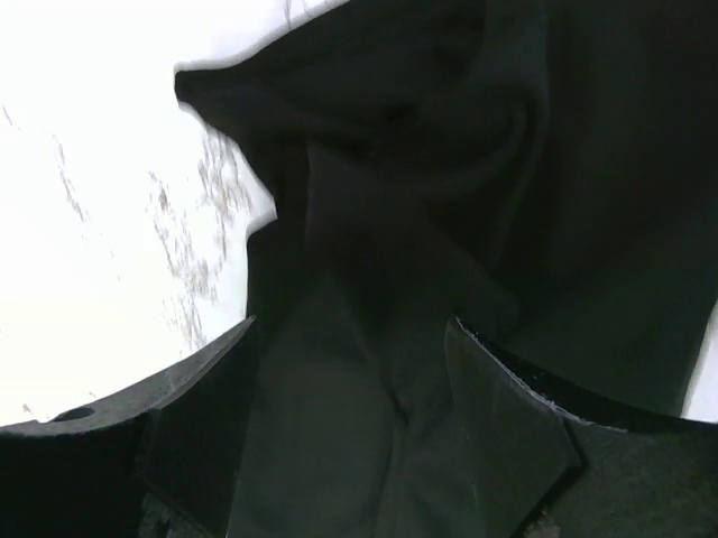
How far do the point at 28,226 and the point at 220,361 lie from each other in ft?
0.75

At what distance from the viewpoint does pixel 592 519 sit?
0.06 meters

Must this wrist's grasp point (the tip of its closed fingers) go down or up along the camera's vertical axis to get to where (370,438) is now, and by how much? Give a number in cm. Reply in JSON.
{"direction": "down", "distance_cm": 5.8}

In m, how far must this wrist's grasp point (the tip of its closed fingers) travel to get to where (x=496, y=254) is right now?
0.06

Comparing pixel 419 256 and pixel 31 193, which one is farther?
pixel 31 193

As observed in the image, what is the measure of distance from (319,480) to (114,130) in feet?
0.68

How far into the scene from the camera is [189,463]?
0.09 metres

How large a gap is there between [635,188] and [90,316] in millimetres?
281

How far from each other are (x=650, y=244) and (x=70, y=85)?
0.28 metres

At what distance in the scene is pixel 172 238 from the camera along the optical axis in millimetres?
227

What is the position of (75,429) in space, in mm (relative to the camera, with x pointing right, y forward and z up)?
(-39, 61, -22)

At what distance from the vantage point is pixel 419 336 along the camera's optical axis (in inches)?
6.59

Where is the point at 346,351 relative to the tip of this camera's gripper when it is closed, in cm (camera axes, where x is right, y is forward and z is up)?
(-0.3, 5.3, -1.7)

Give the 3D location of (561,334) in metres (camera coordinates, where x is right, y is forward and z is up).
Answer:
(0.076, 0.163, -0.024)

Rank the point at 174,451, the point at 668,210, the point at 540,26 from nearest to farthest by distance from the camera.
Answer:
the point at 174,451
the point at 540,26
the point at 668,210

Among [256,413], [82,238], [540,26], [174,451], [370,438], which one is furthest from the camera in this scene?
[82,238]

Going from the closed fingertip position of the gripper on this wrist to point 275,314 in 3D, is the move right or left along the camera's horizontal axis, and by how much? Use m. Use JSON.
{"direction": "left", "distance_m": 0.037}

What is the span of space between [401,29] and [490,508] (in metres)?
0.16

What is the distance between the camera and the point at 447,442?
7.37 inches

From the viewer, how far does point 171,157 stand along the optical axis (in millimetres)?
217

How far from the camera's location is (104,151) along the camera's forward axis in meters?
0.23

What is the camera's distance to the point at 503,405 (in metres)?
0.09

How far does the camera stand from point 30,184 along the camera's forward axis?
25.1 centimetres

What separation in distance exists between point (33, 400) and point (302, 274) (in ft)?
0.76

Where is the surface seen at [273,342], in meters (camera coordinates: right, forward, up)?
(-0.041, 0.212, -0.035)

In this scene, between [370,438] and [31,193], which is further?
[31,193]
